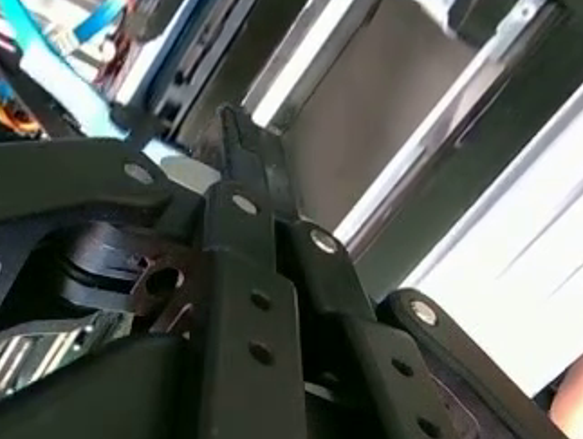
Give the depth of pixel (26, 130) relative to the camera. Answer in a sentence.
I'd say 0.327 m.
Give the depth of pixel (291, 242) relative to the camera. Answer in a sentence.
I'd say 0.125 m.
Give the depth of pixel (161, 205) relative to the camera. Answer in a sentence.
I'd say 0.114 m.
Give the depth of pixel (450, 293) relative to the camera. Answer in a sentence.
I'd say 0.471 m.
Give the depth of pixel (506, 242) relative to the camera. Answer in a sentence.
I'd say 0.454 m.
